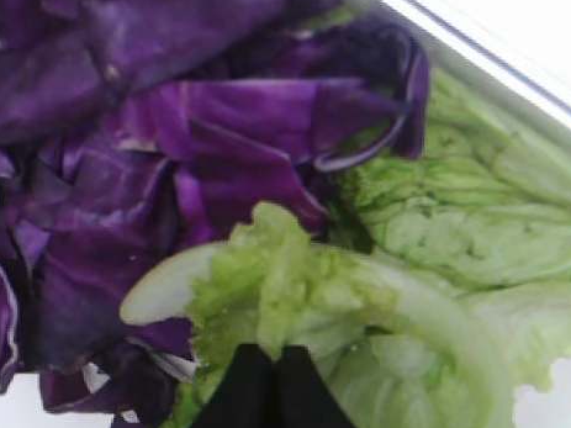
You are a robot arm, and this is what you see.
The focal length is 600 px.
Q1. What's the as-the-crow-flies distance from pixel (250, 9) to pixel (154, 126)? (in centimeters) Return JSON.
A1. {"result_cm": 3.2}

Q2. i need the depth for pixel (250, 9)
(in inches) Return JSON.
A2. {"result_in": 4.3}

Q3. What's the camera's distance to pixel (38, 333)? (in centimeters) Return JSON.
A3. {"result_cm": 14.9}

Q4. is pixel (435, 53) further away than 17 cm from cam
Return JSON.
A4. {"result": false}

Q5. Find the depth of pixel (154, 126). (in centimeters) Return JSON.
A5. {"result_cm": 12.5}

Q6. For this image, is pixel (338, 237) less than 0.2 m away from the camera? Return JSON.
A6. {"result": true}

